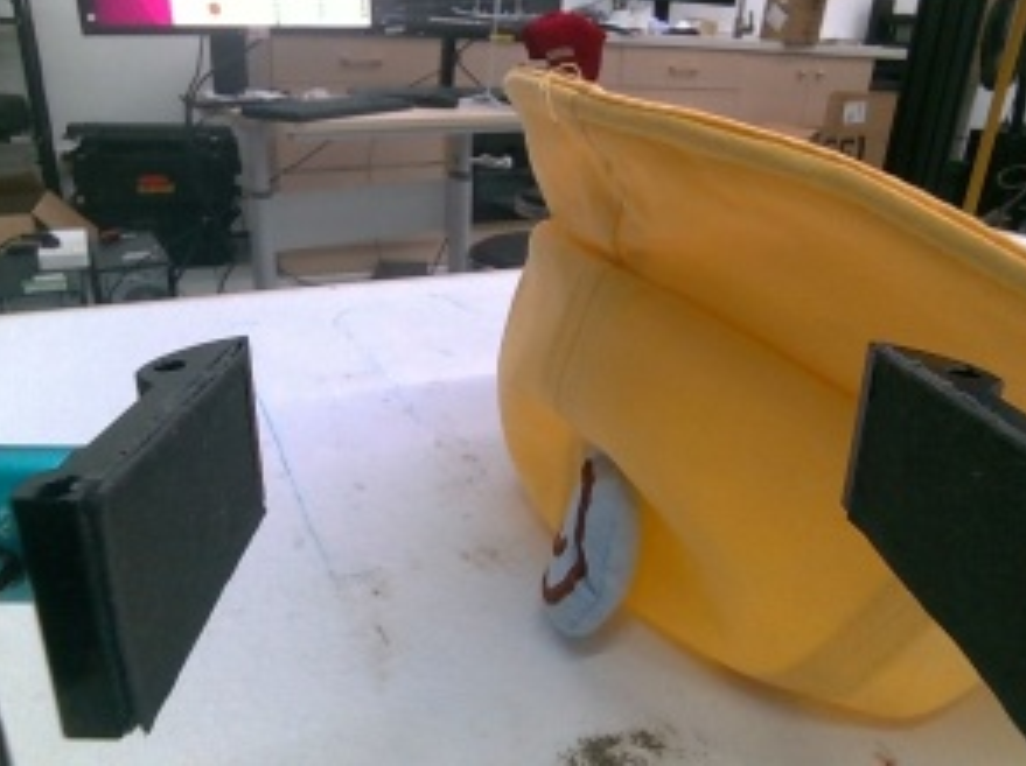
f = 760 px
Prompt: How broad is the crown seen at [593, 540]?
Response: 1.9 centimeters.

